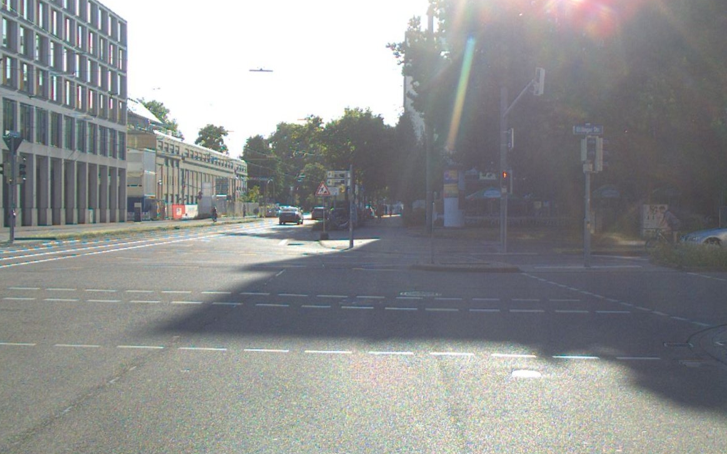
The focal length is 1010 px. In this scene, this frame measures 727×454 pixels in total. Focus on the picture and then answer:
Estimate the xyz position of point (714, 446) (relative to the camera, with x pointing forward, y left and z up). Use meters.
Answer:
(6.89, -2.43, -1.46)

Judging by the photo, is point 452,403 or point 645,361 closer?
point 452,403

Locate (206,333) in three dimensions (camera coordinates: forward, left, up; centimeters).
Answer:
(1280, 196, -127)

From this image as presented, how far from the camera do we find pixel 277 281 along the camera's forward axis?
68.6ft

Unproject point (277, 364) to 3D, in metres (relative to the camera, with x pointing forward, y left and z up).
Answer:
(10.42, 0.87, -1.34)

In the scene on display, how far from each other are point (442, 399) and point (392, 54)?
44887mm

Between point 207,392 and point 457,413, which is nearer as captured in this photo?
point 457,413

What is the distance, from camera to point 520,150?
1829 inches

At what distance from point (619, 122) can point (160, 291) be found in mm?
28340

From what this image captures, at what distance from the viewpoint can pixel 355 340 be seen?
40.9ft

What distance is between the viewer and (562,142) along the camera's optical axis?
43.3m

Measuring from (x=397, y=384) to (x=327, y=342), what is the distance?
2886mm

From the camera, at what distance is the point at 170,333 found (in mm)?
12738

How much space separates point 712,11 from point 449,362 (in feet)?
116

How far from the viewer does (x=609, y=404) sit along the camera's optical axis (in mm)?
8429

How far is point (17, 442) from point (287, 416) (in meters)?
1.93

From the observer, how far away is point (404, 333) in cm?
1303

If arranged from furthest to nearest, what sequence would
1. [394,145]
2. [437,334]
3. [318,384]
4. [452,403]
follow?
[394,145] → [437,334] → [318,384] → [452,403]

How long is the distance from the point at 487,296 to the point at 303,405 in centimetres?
1064

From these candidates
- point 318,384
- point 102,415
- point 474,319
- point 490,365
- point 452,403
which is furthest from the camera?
point 474,319

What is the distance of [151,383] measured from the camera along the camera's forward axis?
920cm

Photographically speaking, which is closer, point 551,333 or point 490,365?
point 490,365

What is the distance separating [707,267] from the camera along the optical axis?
936 inches
